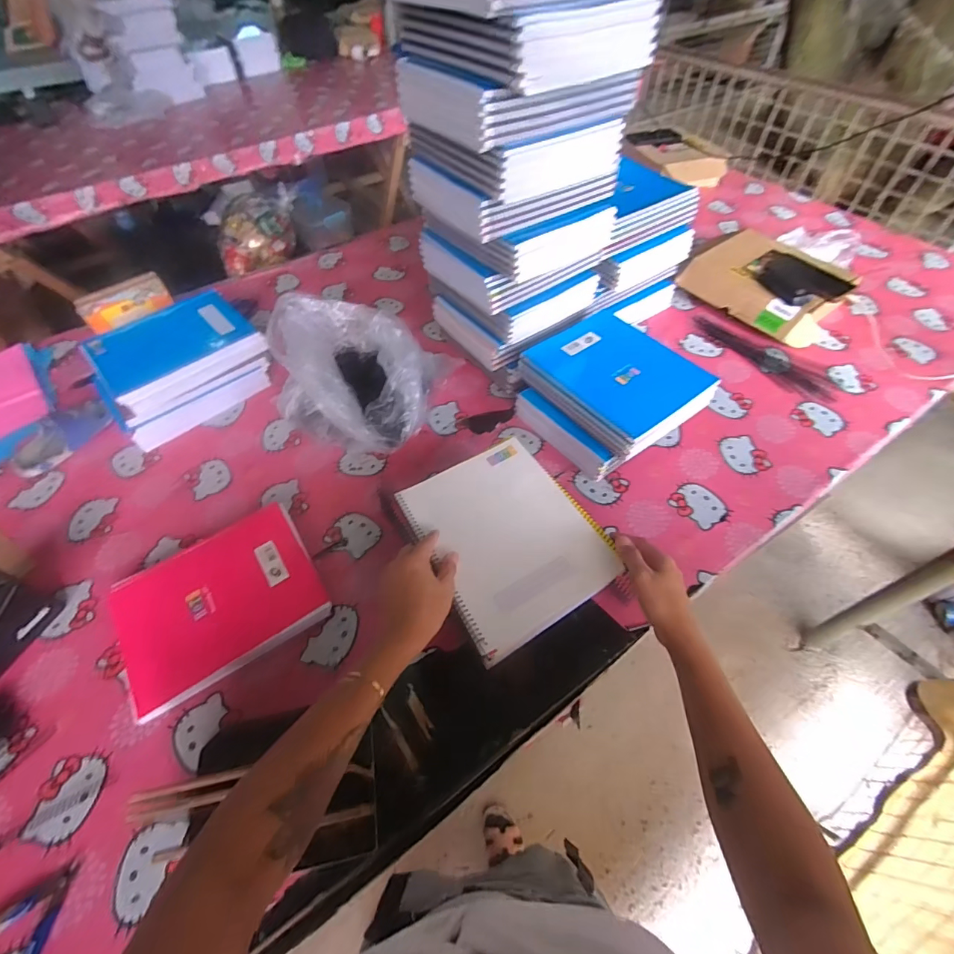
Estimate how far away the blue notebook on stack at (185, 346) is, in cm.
83.5
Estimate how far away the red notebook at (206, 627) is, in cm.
63.4
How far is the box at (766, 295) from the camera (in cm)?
98.9
